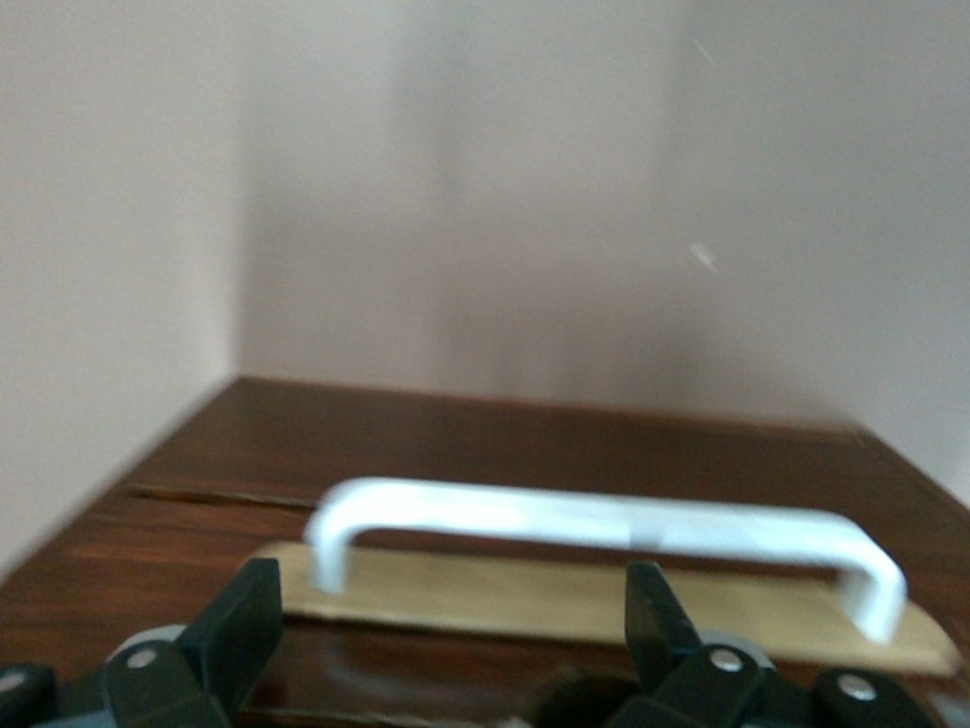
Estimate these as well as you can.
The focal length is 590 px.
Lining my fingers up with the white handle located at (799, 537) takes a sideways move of 9.7 cm right.
